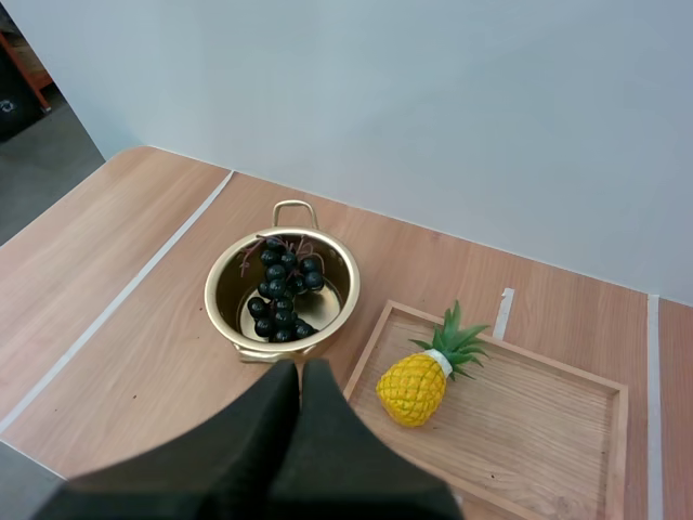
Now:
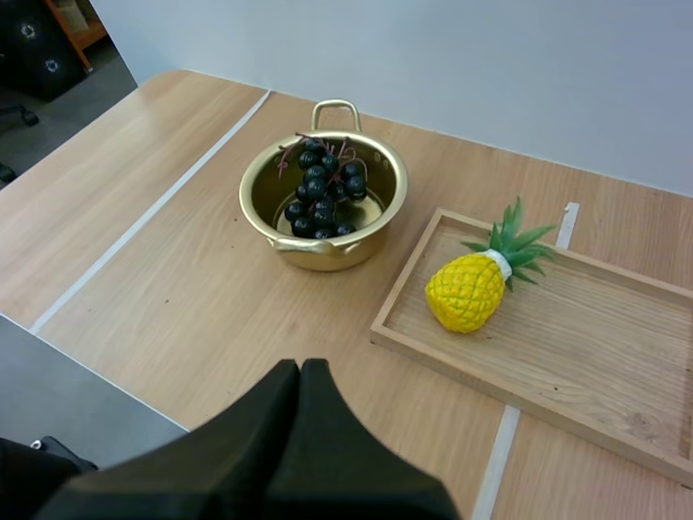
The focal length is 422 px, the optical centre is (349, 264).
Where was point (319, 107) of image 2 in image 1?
[279, 206]
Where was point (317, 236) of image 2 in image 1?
[278, 337]
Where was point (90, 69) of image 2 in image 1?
[48, 109]
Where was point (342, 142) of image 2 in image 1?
[300, 238]
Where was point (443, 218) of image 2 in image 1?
[393, 309]
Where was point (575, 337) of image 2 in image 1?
[509, 424]
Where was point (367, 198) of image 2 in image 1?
[325, 288]
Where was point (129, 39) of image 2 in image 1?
[94, 116]
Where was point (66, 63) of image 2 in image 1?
[22, 102]
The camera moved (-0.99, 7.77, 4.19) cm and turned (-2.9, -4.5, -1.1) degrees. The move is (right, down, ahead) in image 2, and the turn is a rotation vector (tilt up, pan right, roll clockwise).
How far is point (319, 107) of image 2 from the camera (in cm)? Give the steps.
Same point in image 1: (279, 206)
Lens distortion: small
Corrected for the turn = (279, 206) rotated by (2.9, 4.5, 1.1) degrees = (314, 184)
Disparity in y = 184 - 107 = 77 px
Pixels from centre = 184 - 264 = -80 px
Depth = (focal length · move down - pixels from centre · move ahead) / disparity = (422 · 7.77 - (-80) · 4.19) / 77 = (3278.94 - (-335.2)) / 77 = 3614.14 / 77 = 46.9 cm
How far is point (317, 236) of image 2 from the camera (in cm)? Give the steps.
Same point in image 1: (278, 337)
Lens distortion: small
Corrected for the turn = (278, 337) rotated by (2.9, 4.5, 1.1) degrees = (311, 314)
Disparity in y = 314 - 236 = 78 px
Pixels from centre = 314 - 264 = 50 px
Depth = (focal length · move down - pixels from centre · move ahead) / disparity = (422 · 7.77 - 50 · 4.19) / 78 = (3278.94 - 209.5) / 78 = 3069.44 / 78 = 39.4 cm
